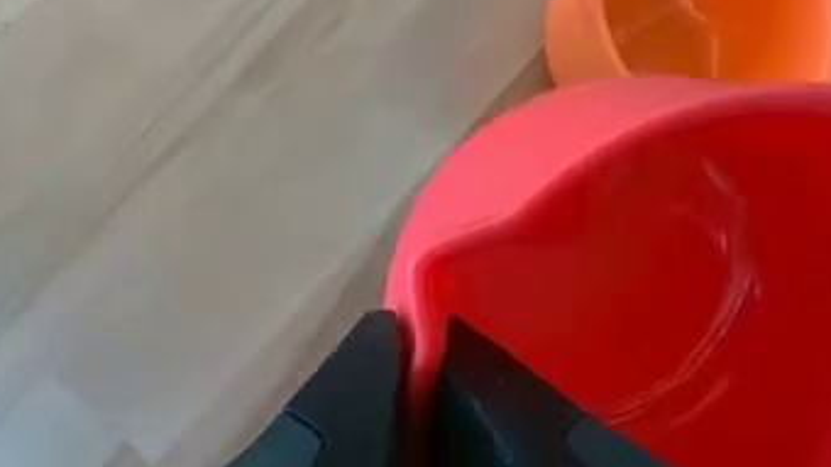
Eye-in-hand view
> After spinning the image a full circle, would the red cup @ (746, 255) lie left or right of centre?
Right
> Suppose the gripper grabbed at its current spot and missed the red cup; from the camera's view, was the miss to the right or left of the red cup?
Left
